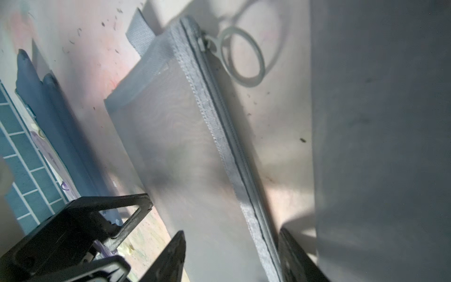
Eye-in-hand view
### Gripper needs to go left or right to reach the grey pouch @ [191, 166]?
Left

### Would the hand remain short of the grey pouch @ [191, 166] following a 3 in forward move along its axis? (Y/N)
N

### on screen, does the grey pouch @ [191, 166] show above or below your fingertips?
Above

